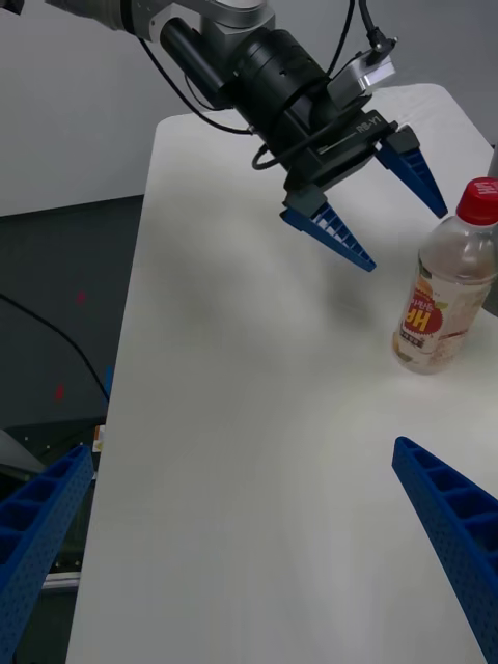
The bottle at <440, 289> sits 349 mm from the camera.
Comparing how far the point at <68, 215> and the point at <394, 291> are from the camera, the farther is the point at <68, 215>.
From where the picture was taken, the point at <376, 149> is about 354 mm away.
